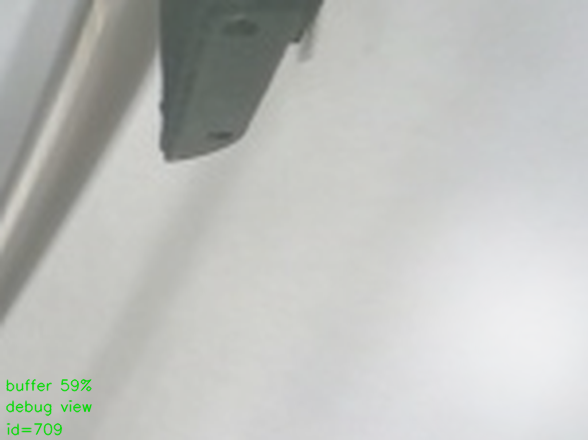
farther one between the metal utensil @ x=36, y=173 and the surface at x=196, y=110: the metal utensil @ x=36, y=173
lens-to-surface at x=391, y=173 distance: 193 millimetres
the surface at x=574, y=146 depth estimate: 195 millimetres
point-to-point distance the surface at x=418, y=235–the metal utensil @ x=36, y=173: 93 millimetres
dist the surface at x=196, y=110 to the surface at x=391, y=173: 106 millimetres
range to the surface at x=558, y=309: 203 millimetres
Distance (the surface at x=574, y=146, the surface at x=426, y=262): 39 millimetres
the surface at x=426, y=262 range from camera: 198 millimetres
